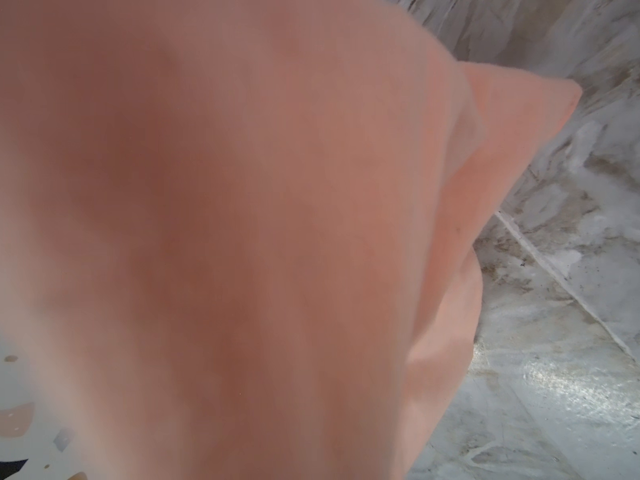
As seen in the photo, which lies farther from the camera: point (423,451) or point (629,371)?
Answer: Point (423,451).
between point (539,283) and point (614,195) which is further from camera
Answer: Point (539,283).
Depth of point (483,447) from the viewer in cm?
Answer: About 23.6 cm.
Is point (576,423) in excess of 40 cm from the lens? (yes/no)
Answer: No.
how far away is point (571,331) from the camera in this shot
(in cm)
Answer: About 18.9 cm.
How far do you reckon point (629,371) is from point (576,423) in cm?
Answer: About 5.4 cm.
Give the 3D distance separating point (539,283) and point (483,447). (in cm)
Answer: About 15.5 cm.
